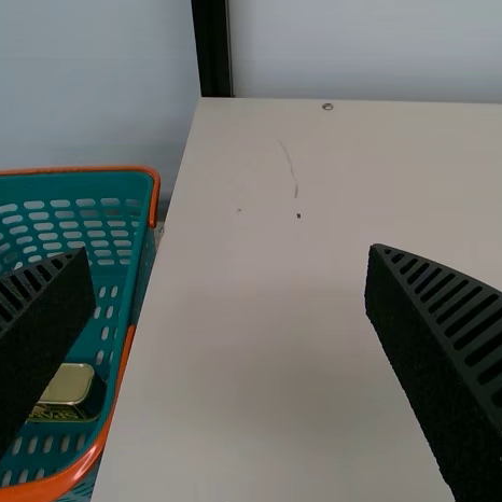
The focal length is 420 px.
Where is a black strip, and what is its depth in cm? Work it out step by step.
Location: (219, 29)
Edge pixels: (196, 49), (229, 47)
Apparent size = √((229 − 196)² + (49 − 47)²) = 33 px
Physical size ≈ 3.9 cm
Depth = focal length × physical size ÷ apparent size = 420 × 3.9 ÷ 33 = 49.6 cm
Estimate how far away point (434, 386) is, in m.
0.09
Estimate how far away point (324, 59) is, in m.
0.56
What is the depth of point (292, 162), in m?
0.46
